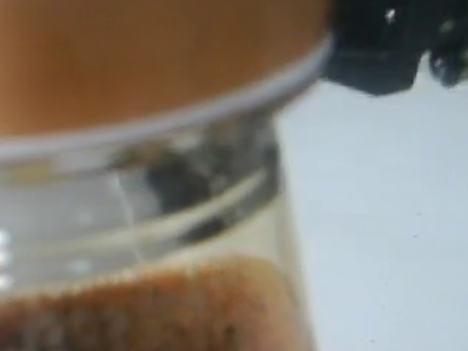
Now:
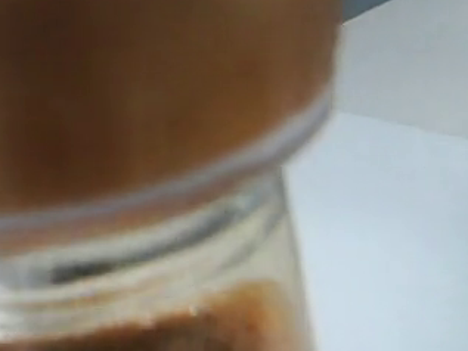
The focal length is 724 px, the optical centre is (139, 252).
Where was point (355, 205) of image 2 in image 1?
out of view
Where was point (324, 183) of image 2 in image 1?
[454, 144]
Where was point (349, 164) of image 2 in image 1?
out of view
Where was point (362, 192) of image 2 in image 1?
out of view
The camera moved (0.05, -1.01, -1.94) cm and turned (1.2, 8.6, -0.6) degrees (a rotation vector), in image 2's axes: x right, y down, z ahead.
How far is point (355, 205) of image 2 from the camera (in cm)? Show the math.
In image 1: out of view, so can't triangulate
Depth ≈ 55.8 cm
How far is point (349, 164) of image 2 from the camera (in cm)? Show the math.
In image 1: out of view, so can't triangulate
Depth ≈ 62.6 cm
